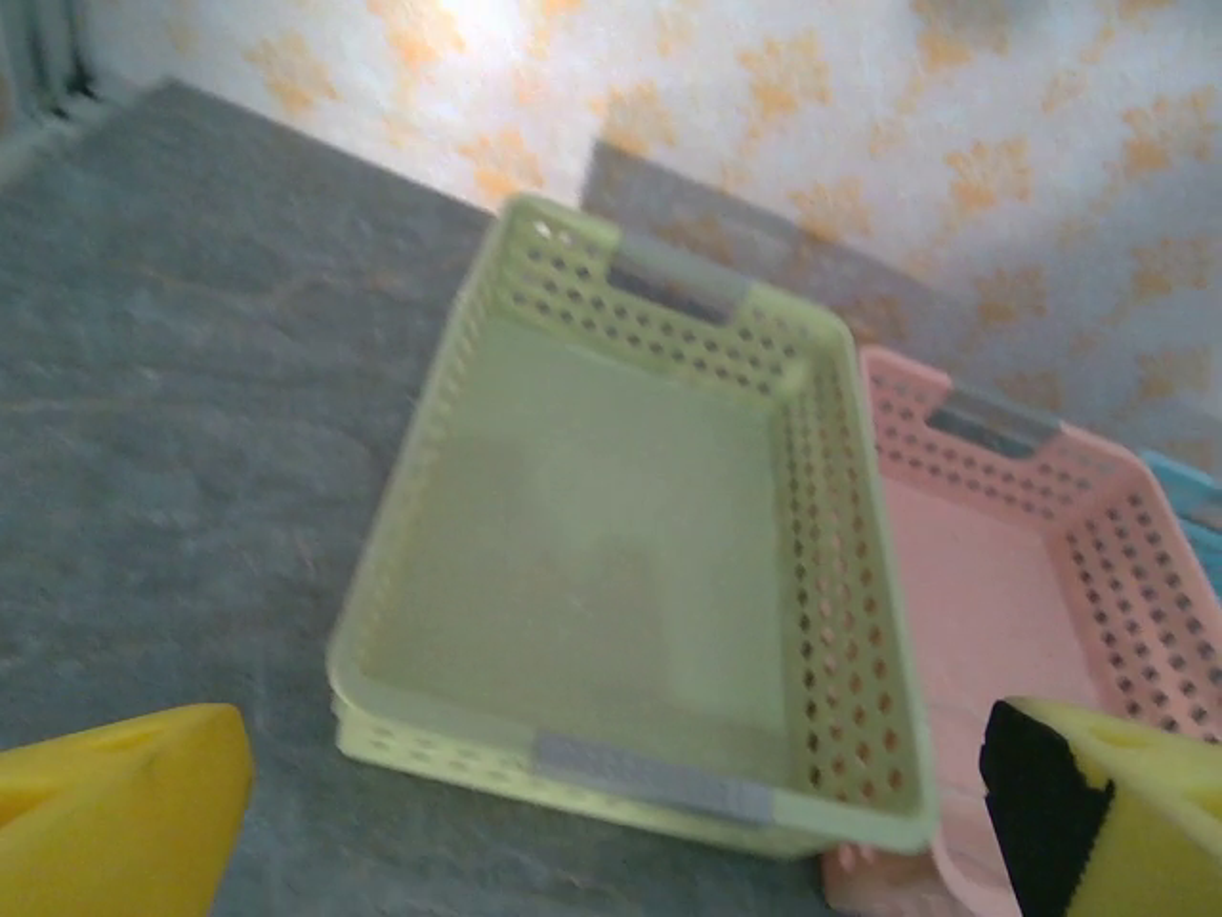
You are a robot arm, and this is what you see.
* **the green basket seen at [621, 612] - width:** 21 cm
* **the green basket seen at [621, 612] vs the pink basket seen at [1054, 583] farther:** the pink basket
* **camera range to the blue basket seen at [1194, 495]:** 49 cm
